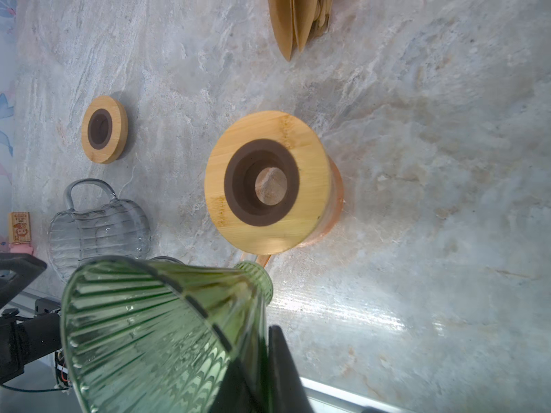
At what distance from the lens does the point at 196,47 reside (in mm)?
318

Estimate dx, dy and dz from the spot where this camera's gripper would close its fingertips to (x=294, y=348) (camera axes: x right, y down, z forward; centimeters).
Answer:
(2.8, 10.0, 16.9)

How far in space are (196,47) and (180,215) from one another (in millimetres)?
224

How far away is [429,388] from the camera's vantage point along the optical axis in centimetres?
21.9

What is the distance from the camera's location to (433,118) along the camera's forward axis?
221 millimetres

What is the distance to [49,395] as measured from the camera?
0.43 m

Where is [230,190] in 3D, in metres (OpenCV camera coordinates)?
(-0.036, -0.011, 0.179)

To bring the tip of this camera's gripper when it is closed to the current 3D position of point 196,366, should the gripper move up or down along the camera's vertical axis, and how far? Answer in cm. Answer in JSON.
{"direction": "down", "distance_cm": 2.8}

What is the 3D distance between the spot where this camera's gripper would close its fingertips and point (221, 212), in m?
0.10

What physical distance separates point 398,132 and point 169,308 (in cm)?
23.7

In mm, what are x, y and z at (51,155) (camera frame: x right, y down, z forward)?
(-461, -100, 446)

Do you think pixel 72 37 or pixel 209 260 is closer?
pixel 209 260

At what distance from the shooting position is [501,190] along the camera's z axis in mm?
204

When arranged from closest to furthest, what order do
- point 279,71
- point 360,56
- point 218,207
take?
point 218,207 → point 360,56 → point 279,71

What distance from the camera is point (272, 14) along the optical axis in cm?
22.3

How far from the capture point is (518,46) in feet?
0.66

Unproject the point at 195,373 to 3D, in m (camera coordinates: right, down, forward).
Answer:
(-0.041, 0.080, 0.116)

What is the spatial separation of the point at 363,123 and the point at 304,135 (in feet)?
0.37

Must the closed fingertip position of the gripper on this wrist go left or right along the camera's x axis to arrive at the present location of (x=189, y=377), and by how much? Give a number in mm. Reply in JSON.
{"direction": "left", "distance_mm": 37}

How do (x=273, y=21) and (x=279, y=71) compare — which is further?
(x=279, y=71)

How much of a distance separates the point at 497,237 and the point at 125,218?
0.41 meters

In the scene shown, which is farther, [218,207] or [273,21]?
[273,21]

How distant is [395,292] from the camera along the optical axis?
23.0cm

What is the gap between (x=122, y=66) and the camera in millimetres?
372

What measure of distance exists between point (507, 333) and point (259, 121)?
257 mm

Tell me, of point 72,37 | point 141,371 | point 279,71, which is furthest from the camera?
point 72,37

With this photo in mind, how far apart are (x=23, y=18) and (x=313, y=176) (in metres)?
0.80
